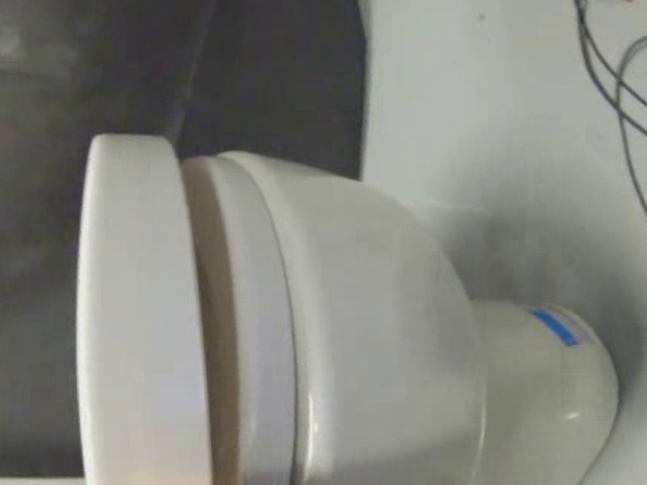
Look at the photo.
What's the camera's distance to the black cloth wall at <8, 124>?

55.4 cm

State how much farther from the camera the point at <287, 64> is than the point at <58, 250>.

13.9 cm

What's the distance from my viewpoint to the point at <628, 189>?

43.7 cm

